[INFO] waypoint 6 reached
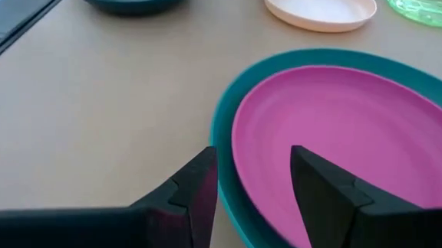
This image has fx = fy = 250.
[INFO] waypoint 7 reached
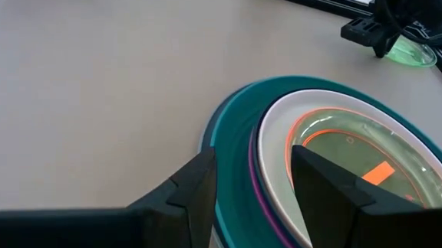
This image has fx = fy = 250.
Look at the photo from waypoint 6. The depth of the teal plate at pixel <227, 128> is 20.9 cm.
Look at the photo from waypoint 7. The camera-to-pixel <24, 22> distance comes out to 30.4 cm.
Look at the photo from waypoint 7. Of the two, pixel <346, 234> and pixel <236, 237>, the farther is pixel <236, 237>.
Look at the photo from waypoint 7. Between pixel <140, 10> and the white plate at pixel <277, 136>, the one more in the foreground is the white plate at pixel <277, 136>.
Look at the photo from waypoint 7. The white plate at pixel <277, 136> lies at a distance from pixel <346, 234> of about 14.8 cm.
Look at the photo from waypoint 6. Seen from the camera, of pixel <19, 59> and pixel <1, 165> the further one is pixel <19, 59>.
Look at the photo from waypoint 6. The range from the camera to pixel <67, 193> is 19.5 cm.
